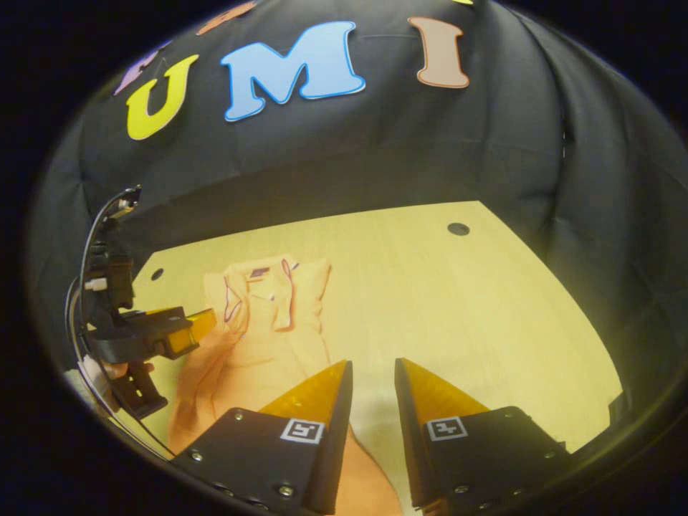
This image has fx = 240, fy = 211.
### what's the real distance the point at (324, 277) to the point at (316, 431)
approximately 388 millimeters

### Depth to the point at (484, 358), please.
approximately 245 millimeters

### How far does the camera sit from the point at (316, 431)?
approximately 61 millimeters

### What's the extra depth of the point at (405, 161) beyond the point at (324, 277)?
approximately 101 millimeters

### Which is nearest the camera out of the point at (347, 94) and the point at (489, 160)?
the point at (347, 94)

### Camera-to-point at (549, 166) range?
approximately 433 millimeters

